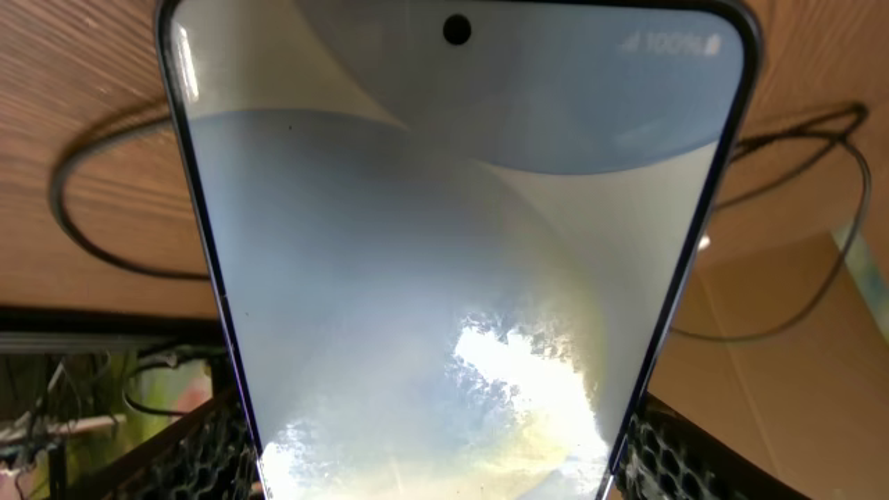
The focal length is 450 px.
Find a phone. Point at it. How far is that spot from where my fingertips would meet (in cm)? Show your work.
Where the fingertips would meet: pixel (441, 410), depth ≈ 9.5 cm
Phone: pixel (454, 154), depth ≈ 6.4 cm
Forward = object depth - fingertip depth = 6.4 - 9.5 = -3.1 cm
Right of the fingertips ≈ 0.2 cm
Down from the fingertips ≈ -4.7 cm
Straight-line distance = √(forward² + right² + down²) = √((-3.1)² + 0.2² + (-4.7)²) = 5.6 cm
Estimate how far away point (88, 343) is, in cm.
37.3
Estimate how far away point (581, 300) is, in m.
0.073
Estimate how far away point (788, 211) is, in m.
0.550
